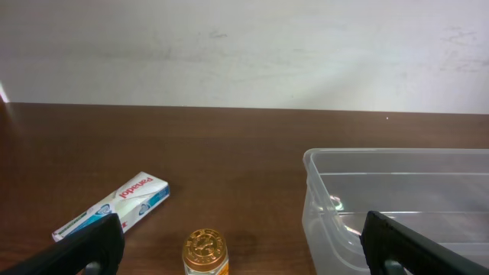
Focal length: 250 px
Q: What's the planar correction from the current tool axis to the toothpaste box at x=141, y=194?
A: Left: 13.1 centimetres, down: 12.9 centimetres.
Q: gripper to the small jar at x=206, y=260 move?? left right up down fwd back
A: Left: 3.3 centimetres, down: 11.8 centimetres, forward: 7.5 centimetres.
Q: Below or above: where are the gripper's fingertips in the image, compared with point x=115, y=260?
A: Above.
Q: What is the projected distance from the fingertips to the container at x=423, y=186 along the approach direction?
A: 18.5 centimetres.
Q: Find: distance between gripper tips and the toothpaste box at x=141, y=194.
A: 25.5 centimetres.
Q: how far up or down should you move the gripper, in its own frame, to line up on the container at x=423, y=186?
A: Down: 12.1 centimetres.
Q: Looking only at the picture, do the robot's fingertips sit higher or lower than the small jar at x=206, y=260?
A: Higher.
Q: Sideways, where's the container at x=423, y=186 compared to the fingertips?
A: Right: 22.7 centimetres.
